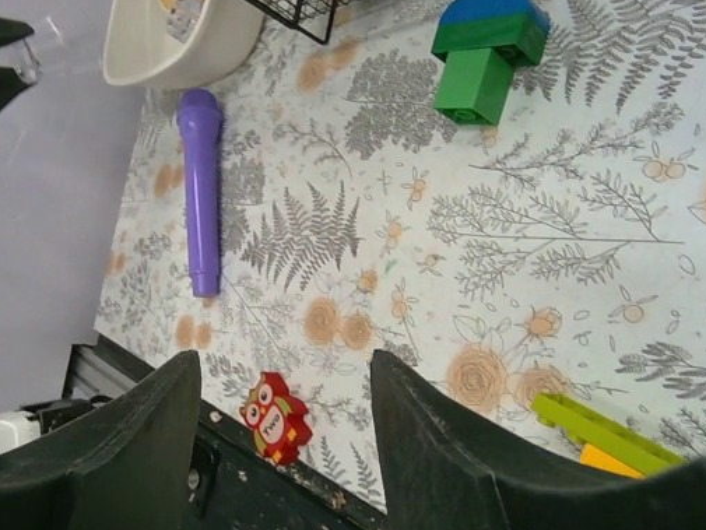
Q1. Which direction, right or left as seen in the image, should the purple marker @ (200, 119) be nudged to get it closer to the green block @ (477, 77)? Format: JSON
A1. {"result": "right"}

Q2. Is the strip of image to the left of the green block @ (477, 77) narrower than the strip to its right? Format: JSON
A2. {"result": "no"}

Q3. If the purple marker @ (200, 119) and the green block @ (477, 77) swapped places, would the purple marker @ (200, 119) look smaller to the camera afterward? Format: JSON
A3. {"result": "no"}

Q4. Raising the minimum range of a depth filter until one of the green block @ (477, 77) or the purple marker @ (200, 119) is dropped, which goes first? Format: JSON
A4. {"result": "the green block"}

